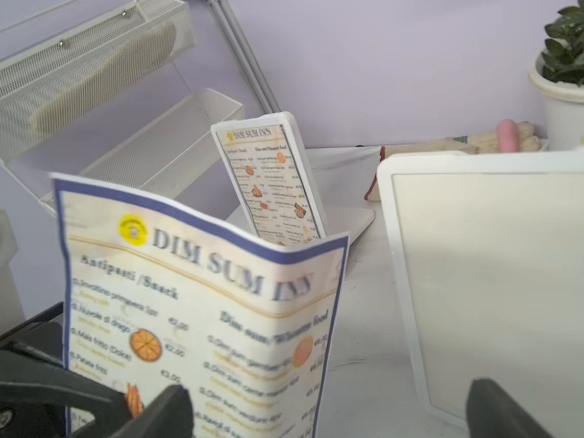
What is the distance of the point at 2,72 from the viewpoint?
20.98 inches

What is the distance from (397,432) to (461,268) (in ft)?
0.56

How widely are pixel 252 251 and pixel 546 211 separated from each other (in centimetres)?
15.3

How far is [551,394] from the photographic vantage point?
211 mm

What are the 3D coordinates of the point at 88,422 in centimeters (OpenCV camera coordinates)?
(-9.8, 9.2, 18.2)

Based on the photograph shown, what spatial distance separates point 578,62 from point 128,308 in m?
0.37

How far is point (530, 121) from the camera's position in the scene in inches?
19.22

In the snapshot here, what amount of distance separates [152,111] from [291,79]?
29.4 centimetres

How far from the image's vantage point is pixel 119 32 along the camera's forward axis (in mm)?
616

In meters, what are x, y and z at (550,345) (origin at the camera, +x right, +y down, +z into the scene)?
(0.158, 0.071, 0.197)

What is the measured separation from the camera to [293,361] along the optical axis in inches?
5.70

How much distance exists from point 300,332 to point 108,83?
0.51 metres

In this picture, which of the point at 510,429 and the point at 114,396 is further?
the point at 114,396

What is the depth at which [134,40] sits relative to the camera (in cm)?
51.2

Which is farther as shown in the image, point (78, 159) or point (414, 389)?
point (78, 159)

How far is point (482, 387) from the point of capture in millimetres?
87

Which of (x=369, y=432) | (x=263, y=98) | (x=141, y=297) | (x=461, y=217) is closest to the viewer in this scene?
(x=141, y=297)

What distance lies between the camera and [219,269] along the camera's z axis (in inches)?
5.30

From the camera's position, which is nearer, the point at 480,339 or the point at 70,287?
the point at 70,287

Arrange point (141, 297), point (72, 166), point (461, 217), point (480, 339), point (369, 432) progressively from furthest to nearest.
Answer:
point (72, 166), point (369, 432), point (480, 339), point (461, 217), point (141, 297)

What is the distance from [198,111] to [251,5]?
0.755 feet

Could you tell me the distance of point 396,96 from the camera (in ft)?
2.02

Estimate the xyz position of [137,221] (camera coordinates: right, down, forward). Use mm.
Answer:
(-61, 0, 145)
